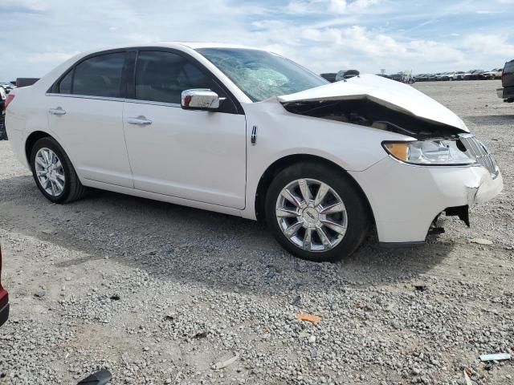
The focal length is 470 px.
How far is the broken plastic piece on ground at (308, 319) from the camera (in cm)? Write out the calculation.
Opposite edges: (296, 315), (321, 320)
Real size ≈ 15.8 cm
Size in pixels = √((321 − 296)² + (320 − 315)²) = 25 px
Distance = focal length × real size ÷ size in pixels = 470 × 15.8 ÷ 25 = 297.0 cm
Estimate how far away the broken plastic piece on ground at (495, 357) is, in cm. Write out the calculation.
Opposite edges: (479, 358), (511, 355)
Real size ≈ 16.8 cm
Size in pixels = √((511 − 479)² + (358 − 355)²) = 32 px
Distance = focal length × real size ÷ size in pixels = 470 × 16.8 ÷ 32 = 246.8 cm
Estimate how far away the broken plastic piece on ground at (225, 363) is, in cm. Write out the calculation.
Opposite edges: (211, 367), (239, 356)
Real size ≈ 15.8 cm
Size in pixels = √((239 − 211)² + (367 − 356)²) = 30 px
Distance = focal length × real size ÷ size in pixels = 470 × 15.8 ÷ 30 = 247.5 cm
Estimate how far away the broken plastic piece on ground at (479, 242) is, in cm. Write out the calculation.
Opposite edges: (469, 240), (493, 242)
Real size ≈ 20.0 cm
Size in pixels = √((493 − 469)² + (242 − 240)²) = 24 px
Distance = focal length × real size ÷ size in pixels = 470 × 20.0 ÷ 24 = 391.7 cm
